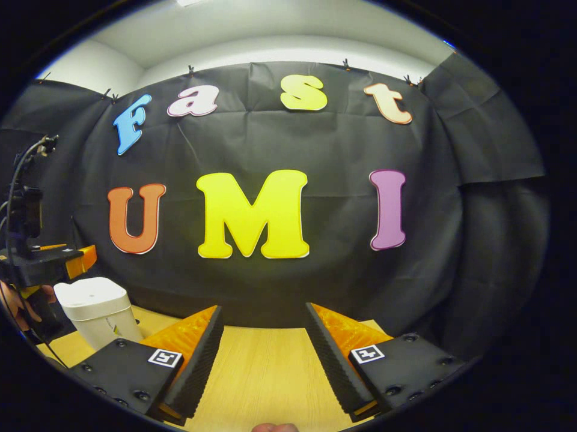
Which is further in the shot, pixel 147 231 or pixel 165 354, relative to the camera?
pixel 147 231

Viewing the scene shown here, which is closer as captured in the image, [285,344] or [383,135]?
[285,344]

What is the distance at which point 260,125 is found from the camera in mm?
632

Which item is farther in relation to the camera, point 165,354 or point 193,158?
point 193,158

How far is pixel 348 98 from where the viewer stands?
664 millimetres

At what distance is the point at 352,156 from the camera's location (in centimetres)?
62.8

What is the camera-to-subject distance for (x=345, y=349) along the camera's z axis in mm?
77

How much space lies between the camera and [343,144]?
634 mm

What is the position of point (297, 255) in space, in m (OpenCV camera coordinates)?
(0.029, 0.141, 0.590)

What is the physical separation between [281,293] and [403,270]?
1.555 ft

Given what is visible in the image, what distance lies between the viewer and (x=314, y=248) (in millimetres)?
596

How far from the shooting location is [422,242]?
618 mm

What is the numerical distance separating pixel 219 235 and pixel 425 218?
768 mm

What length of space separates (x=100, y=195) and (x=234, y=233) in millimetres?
711

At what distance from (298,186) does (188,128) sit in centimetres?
51.4

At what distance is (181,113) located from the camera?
0.62 meters

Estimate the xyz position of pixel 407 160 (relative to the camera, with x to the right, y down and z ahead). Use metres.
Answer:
(0.487, -0.251, 0.637)
